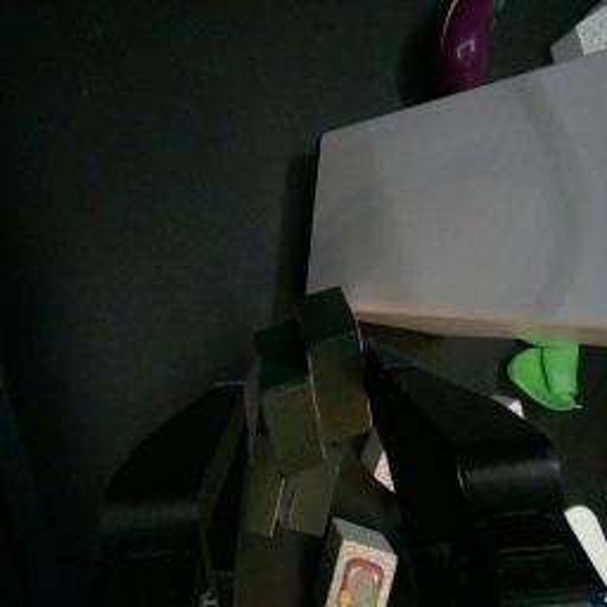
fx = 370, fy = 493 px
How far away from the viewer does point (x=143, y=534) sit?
0.069 m
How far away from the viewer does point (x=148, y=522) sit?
0.069 m
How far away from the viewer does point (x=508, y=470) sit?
0.073 m
